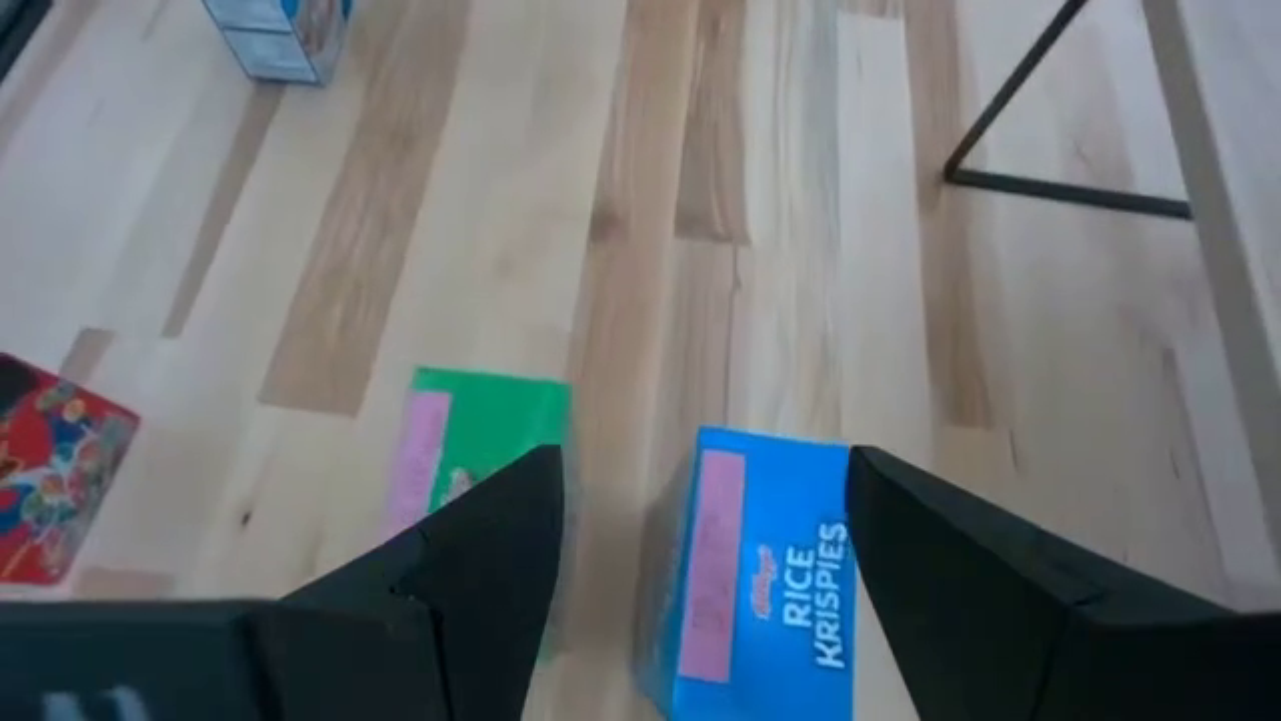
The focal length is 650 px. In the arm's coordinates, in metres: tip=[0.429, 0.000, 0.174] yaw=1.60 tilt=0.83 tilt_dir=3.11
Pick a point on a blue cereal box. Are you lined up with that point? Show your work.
Blue cereal box: at (745, 623)
Going straight down, the gripper lands at: (670, 547)
Gap right in the image: about 0.017 m
Gap up in the image: about -0.019 m
Image right, in the arm's axes = (cos(yaw), sin(yaw)) = (cos(1.60), sin(1.60)) = (-0.029, 1.000)
Image up, in the arm's axes = (-sin(yaw), cos(yaw)) = (-1.000, -0.029)
Move = gap right * image right + gap up * image up = 0.017 * (-0.029, 1.000) + (-0.019) * (-1.000, -0.029) = (0.019, 0.018) m
New position = tip + move = (0.429, 0.000) + (0.019, 0.018) = (0.448, 0.018) m
Length of the move = sqrt(0.019^2 + 0.018^2) = 0.026 m
Lined up (within 0.02 m)? 0.026 >= 0.02, so no
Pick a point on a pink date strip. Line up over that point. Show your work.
Pink date strip: at (723, 467)
Going straight down, the gripper lands at: (670, 547)
Gap right in the image: about 0.014 m
Gap up in the image: about 0.019 m
Image right, in the arm's axes = (cos(yaw), sin(yaw)) = (cos(1.60), sin(1.60)) = (-0.029, 1.000)
Image up, in the arm's axes = (-sin(yaw), cos(yaw)) = (-1.000, -0.029)
Move = gap right * image right + gap up * image up = 0.014 * (-0.029, 1.000) + 0.019 * (-1.000, -0.029) = (-0.019, 0.013) m
New position = tip + move = (0.429, 0.000) + (-0.019, 0.013) = (0.410, 0.013) m
Length of the move = sqrt((-0.019)^2 + 0.013^2) = 0.023 m
Lined up already (within 0.02 m)? 0.023 >= 0.02, so no
